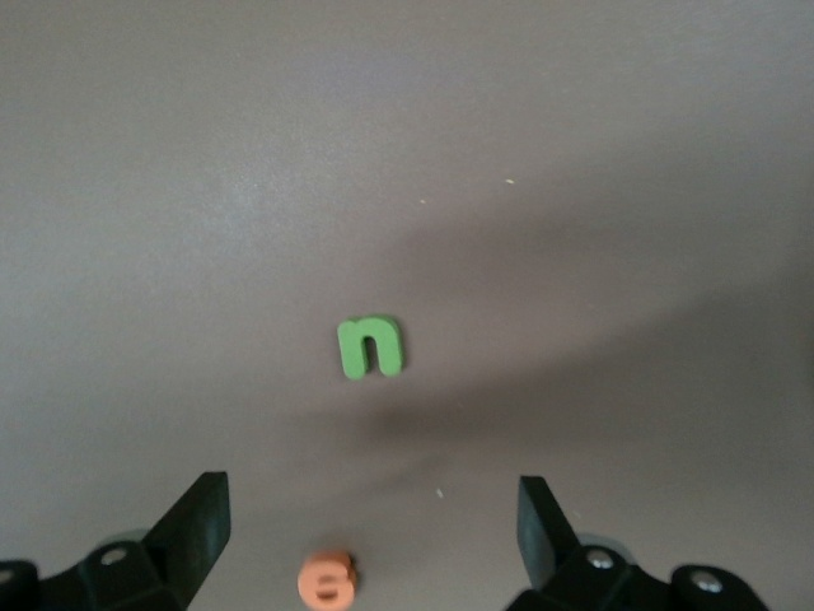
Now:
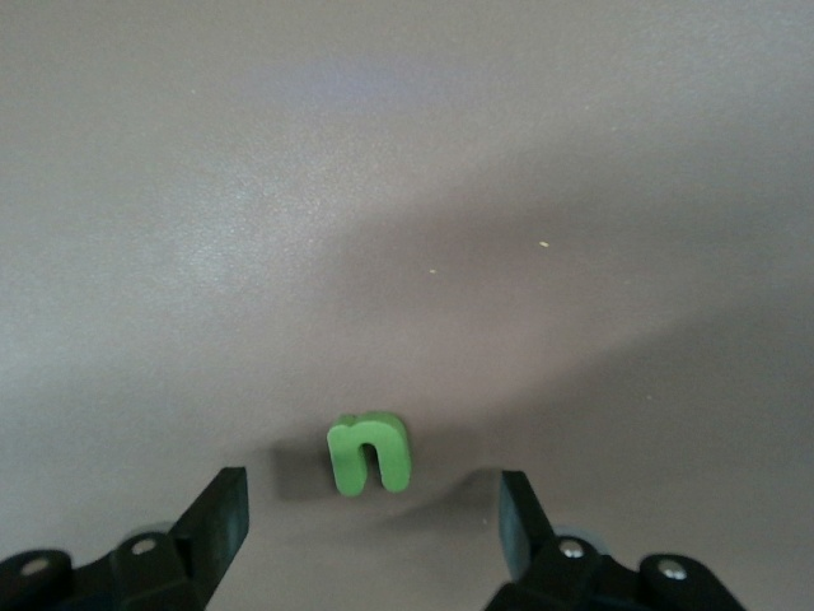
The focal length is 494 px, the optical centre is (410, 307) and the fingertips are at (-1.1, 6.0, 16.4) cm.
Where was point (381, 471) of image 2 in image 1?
[379, 358]
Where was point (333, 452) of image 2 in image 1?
[342, 343]
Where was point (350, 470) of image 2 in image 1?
[355, 358]
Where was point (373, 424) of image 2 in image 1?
[374, 321]
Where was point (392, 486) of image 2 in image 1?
[387, 371]
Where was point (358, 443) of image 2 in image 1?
[361, 336]
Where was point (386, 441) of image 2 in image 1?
[383, 334]
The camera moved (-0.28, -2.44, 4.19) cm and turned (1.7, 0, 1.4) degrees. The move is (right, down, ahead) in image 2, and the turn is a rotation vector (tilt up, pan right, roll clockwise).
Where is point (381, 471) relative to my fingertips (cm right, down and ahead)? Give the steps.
Same point in image 1: (379, 358)
Lens distortion: small
Without the rotation = (379, 358) rotated by (-1.7, 0, -1.4) degrees = (380, 374)
Disparity in y = 374 - 471 = -97 px
Pixels from centre = 374 - 307 = 67 px
Depth = (focal length * move down - pixels from centre * move ahead) / disparity = (494 * (-2.44) - 67 * 4.19) / (-97) = (-1205.36 - 280.73) / (-97) = -1486.09 / (-97) = 15.3 cm
Right of the camera = (x - centre x) * depth / focal length = (381 - 410) * 15.3 / 494 = -0.9 cm
Down from the camera = (y - centre y) * depth / focal length = (471 - 307) * 15.3 / 494 = 5.1 cm
From the fingertips = (right, down, depth) - fingertips = (-0.9, 5.1, 15.3) - (-1.1, 6.0, 16.4) = (0.2, -0.9, -1.1) cm
Between the fingers? yes
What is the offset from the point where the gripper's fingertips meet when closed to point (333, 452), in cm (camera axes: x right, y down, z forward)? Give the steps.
Same point in image 1: (342, 343)
Lens distortion: small
Without the rotation = (342, 343) rotated by (-1.7, 0, -1.4) degrees = (343, 359)
Disparity in y = 359 - 452 = -93 px
Pixels from centre = 359 - 307 = 52 px
Depth = (focal length * move down - pixels from centre * move ahead) / disparity = (494 * (-2.44) - 52 * 4.19) / (-93) = (-1205.36 - 217.88) / (-93) = -1423.24 / (-93) = 15.3 cm
Right of the camera = (x - centre x) * depth / focal length = (333 - 410) * 15.3 / 494 = -2.4 cm
Down from the camera = (y - centre y) * depth / focal length = (452 - 307) * 15.3 / 494 = 4.5 cm
From the fingertips = (right, down, depth) - fingertips = (-2.4, 4.5, 15.3) - (-1.1, 6.0, 16.4) = (-1.3, -1.5, -1.1) cm
Between the fingers? maybe
